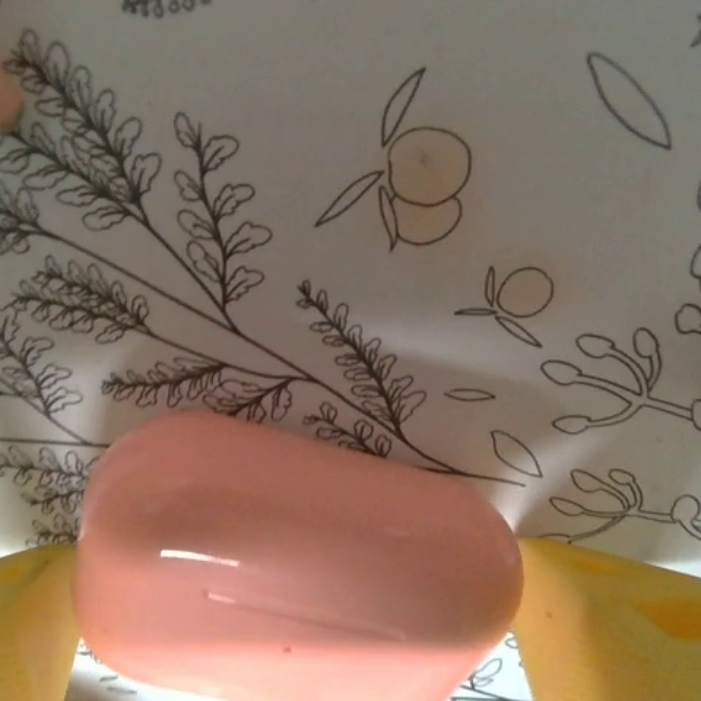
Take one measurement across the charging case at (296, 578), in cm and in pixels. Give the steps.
True size ≈ 5.8 cm
Edge pixels: (82, 523), (506, 632)
Apparent size = √((506 − 82)² + (632 − 523)²) = 438 px
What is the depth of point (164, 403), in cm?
8.1
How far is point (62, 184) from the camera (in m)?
0.066
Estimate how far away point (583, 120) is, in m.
0.061
